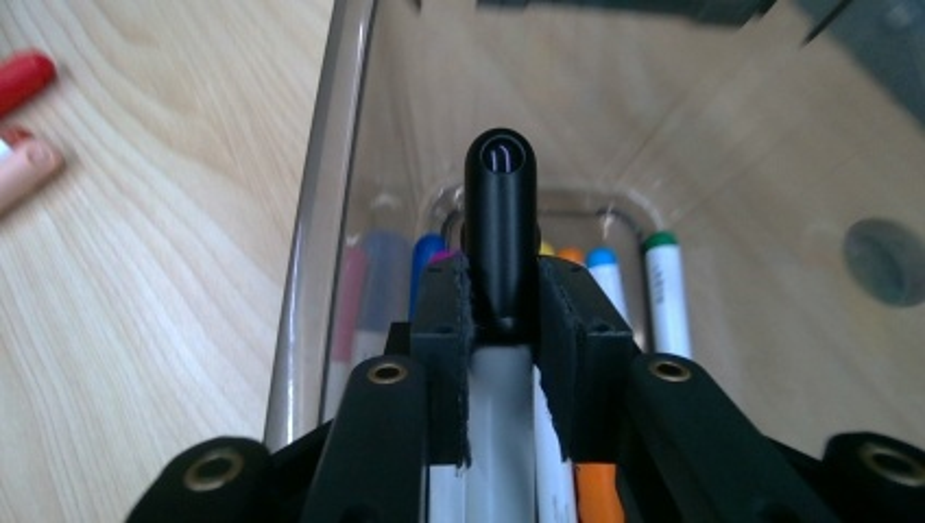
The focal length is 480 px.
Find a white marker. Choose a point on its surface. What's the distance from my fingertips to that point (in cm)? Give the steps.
Where the fingertips would meet: pixel (499, 289), depth: about 11.2 cm
White marker: pixel (664, 251), depth: about 22.4 cm
Ahead = object depth - fingertip depth = 22.4 - 11.2 = 11.2 cm
Right of the fingertips: about 8.7 cm
Down from the fingertips: about -1.1 cm
Distance = sqrt(ahead^2 + right^2 + down^2) = sqrt(11.2^2 + 8.7^2 + (-1.1)^2) = 14.2 cm
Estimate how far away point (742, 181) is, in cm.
25.7
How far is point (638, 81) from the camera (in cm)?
18.3
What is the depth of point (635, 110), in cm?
19.8
